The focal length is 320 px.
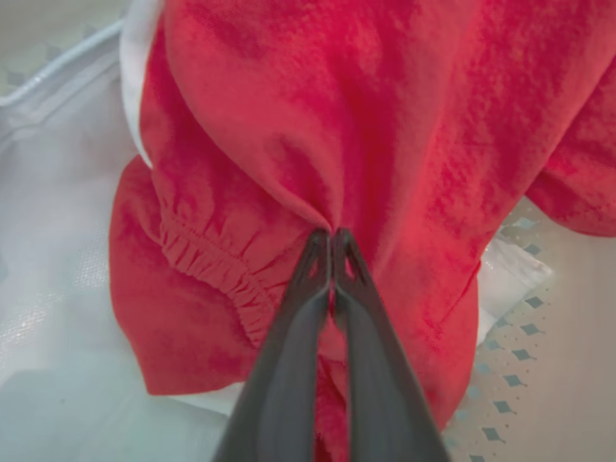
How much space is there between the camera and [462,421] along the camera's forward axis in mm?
151

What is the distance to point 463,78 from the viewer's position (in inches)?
3.80

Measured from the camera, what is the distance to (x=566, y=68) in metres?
0.09

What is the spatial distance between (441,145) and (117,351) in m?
0.16

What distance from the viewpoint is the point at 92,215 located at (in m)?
0.13

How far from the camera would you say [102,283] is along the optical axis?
13.7cm

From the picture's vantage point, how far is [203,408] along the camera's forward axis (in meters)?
0.14

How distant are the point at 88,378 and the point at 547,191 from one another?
19.9 cm

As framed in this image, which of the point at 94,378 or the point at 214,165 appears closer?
the point at 214,165

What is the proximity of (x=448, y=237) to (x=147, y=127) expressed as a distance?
11.5cm

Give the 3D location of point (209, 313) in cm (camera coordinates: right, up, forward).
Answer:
(-3.7, -3.1, 12.1)

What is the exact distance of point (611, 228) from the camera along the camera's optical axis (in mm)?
104

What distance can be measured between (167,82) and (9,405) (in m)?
0.13

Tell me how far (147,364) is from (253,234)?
0.07m

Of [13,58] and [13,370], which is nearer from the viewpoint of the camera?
[13,58]

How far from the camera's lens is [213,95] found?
0.09 metres

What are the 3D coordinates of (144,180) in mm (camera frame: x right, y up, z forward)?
(-60, 18, 115)

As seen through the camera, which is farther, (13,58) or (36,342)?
(36,342)

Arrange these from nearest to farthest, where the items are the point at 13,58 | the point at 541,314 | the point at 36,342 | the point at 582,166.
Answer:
the point at 13,58 < the point at 582,166 < the point at 36,342 < the point at 541,314

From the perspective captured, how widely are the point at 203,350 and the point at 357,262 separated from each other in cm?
7.6

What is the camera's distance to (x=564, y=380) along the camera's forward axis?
127 mm

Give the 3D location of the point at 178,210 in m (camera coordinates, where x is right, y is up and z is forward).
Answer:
(-0.043, 0.007, 0.106)

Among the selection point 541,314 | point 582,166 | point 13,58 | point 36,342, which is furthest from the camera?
point 541,314
